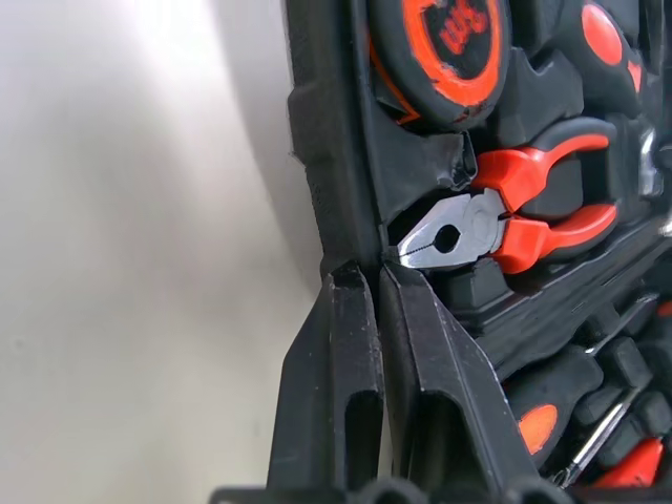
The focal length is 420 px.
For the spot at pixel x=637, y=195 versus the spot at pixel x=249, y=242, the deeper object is the spot at pixel x=637, y=195.
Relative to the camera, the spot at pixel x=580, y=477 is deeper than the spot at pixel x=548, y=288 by 2.2 cm.
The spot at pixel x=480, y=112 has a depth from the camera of 10.6 cm.
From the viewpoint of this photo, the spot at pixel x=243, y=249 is 11.5 cm away.
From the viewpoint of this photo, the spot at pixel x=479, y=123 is 12.0 cm away.
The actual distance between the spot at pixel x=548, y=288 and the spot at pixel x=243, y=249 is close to 9.4 cm.
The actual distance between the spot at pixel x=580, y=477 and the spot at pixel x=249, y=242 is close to 14.8 cm.
